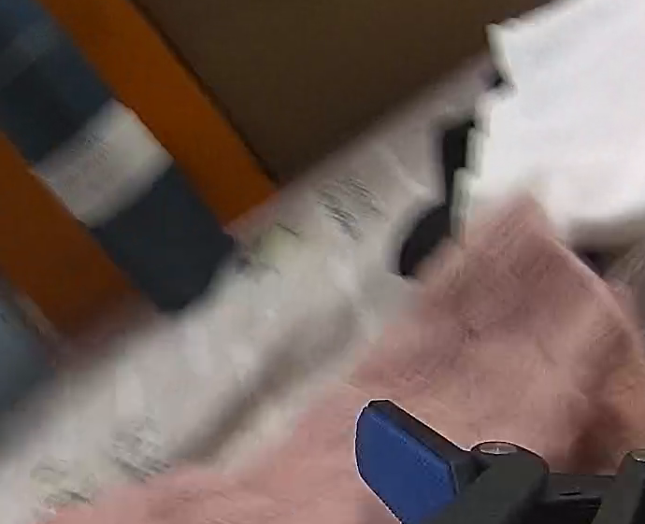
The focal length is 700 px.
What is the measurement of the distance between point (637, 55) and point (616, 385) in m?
0.163

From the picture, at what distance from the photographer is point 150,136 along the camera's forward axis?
0.401 meters

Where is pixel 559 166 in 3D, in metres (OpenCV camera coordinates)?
(0.077, -0.029, 0.213)

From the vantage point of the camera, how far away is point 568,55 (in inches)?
11.08

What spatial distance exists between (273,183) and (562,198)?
11.80 inches

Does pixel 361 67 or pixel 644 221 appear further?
pixel 361 67

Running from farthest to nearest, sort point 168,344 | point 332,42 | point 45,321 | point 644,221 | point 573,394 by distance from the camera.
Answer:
point 45,321 > point 332,42 > point 168,344 > point 644,221 > point 573,394

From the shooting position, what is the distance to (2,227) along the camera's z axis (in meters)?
0.454

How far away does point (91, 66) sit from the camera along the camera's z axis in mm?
378

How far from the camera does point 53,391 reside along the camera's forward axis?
16.73 inches

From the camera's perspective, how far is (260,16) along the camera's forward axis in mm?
424

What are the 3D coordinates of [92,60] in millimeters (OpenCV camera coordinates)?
(-143, -130, 413)

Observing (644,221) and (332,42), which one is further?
(332,42)

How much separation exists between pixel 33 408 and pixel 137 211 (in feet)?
0.511

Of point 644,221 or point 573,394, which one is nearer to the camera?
point 573,394

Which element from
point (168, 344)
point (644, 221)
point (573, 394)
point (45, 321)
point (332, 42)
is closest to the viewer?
point (573, 394)

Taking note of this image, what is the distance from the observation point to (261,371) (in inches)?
10.46

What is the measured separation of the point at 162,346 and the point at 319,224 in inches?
4.42

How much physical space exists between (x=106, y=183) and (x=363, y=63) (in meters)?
0.186

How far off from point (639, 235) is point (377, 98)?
0.993 feet

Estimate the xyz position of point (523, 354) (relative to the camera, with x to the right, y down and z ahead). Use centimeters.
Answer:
(4.7, 2.1, 15.4)

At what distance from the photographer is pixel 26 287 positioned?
1.568 feet

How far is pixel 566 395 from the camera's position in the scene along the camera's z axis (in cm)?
14.0
